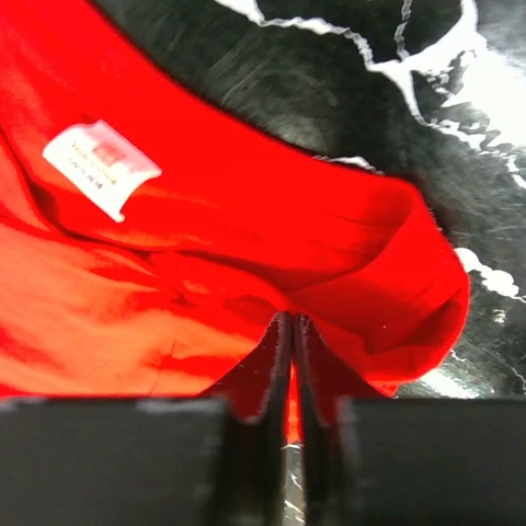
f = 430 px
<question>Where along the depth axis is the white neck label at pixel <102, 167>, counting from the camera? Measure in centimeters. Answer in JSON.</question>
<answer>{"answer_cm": 12.6}</answer>
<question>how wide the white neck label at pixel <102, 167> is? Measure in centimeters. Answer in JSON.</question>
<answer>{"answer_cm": 2.9}</answer>
